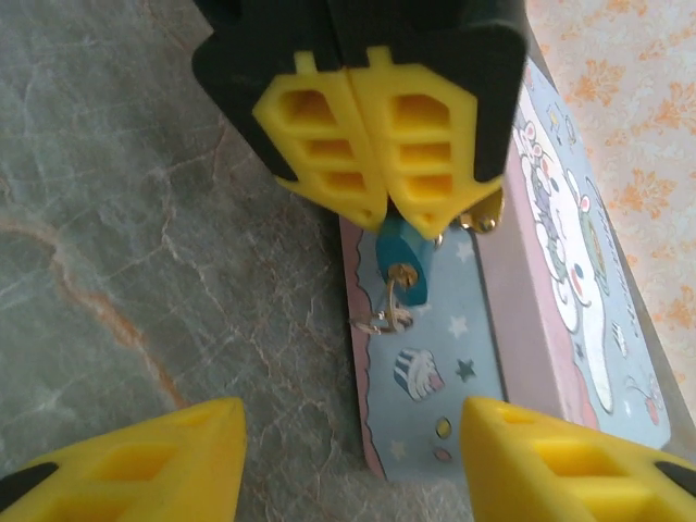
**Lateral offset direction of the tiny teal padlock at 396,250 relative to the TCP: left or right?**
right

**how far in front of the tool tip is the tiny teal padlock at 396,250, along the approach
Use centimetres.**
about 3.1 cm

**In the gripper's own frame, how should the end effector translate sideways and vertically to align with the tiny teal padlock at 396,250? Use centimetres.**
right by 1.1 cm, up by 2.6 cm

